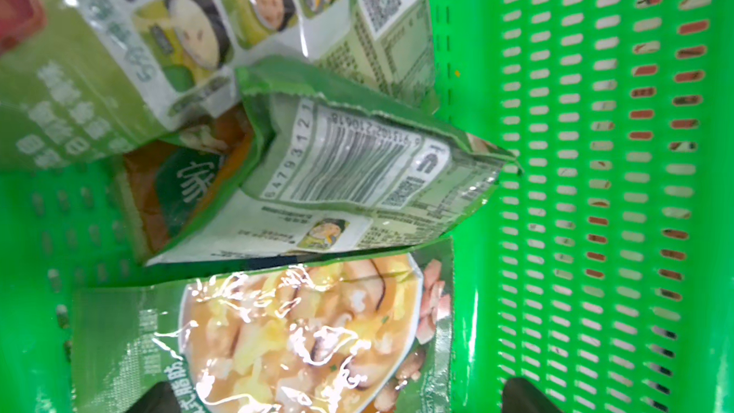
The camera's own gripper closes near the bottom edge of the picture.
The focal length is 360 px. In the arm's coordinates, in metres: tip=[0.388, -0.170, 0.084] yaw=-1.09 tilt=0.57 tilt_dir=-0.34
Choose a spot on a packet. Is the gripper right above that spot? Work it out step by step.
Packet: at (302, 359)
Spot straight below the gripper: (286, 322)
Gap right in the image ≈ 0.006 m
Gap up in the image ≈ -0.016 m
Image right, in the arm's axes = (cos(yaw), sin(yaw)) = (cos(-1.09), sin(-1.09)) = (0.462, -0.887)
Image up, in the arm's axes = (-sin(yaw), cos(yaw)) = (0.887, 0.462)
Move = gap right * image right + gap up * image up = 0.006 * (0.462, -0.887) + (-0.016) * (0.887, 0.462) = (-0.011, -0.013) m
Goal = tip + move = (0.388, -0.170) + (-0.011, -0.013) = (0.377, -0.183) m
Distance to move = sqrt((-0.011)^2 + (-0.013)^2) = 0.017 m
Lined up (within 0.02 m)? 0.017 < 0.02, so yes
